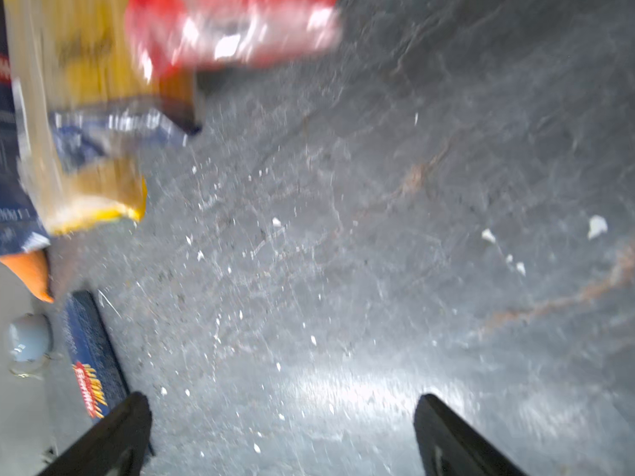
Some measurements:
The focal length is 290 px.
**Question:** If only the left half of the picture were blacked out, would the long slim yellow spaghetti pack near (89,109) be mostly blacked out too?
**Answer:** yes

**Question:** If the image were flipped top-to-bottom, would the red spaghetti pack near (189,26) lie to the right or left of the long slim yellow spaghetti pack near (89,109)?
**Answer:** right

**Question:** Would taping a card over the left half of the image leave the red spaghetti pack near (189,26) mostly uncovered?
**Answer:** no

